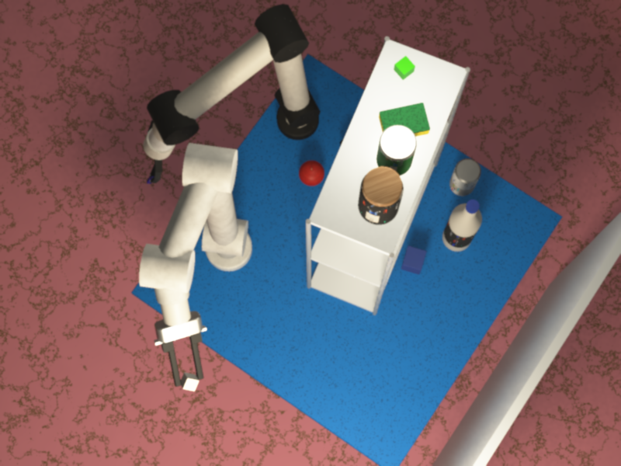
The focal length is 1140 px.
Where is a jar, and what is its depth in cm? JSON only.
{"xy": [380, 196], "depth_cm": 215.7}
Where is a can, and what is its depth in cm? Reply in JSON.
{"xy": [397, 149], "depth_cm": 221.4}
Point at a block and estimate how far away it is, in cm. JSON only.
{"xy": [189, 381], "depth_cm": 249.4}
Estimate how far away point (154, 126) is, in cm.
257.4
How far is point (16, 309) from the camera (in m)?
3.534
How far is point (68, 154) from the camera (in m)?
3.659
